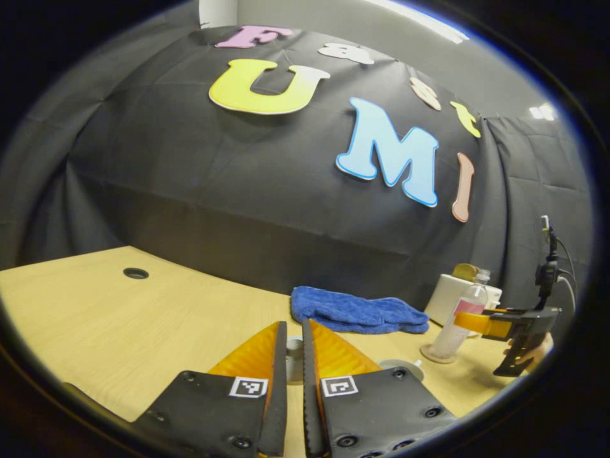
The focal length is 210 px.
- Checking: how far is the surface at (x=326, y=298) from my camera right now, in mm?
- 478 mm, roughly.
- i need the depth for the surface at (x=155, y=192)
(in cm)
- Approximately 41.0 cm.
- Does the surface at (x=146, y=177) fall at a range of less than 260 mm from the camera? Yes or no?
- No
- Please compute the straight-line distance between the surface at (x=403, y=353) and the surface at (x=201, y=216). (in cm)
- Estimated: 55.9 cm.
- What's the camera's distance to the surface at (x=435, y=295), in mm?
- Somewhere near 543 mm.
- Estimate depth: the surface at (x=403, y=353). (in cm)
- Around 28.2 cm.
